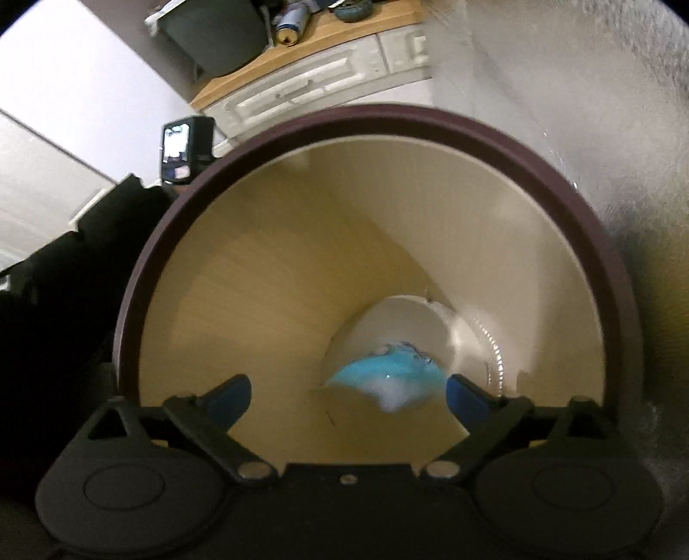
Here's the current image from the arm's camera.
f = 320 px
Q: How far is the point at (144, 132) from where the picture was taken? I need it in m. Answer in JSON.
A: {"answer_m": 0.657}
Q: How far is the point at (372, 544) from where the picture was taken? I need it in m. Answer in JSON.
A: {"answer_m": 0.038}
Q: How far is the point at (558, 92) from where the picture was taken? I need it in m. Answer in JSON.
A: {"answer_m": 0.169}
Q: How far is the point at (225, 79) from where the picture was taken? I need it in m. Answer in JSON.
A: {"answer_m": 0.608}
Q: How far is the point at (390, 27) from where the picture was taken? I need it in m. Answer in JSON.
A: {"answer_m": 0.529}
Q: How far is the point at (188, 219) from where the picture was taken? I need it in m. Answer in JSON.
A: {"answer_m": 0.162}
